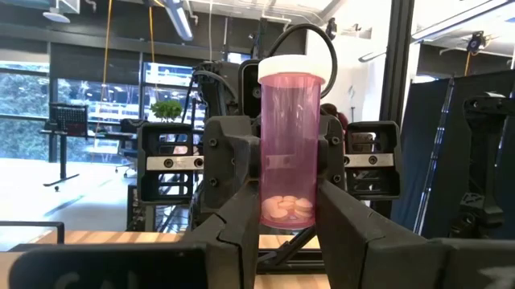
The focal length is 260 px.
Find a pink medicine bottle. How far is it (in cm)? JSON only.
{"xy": [290, 77], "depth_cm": 9.2}
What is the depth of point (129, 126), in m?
3.917
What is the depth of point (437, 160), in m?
2.636
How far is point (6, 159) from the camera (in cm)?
374.2
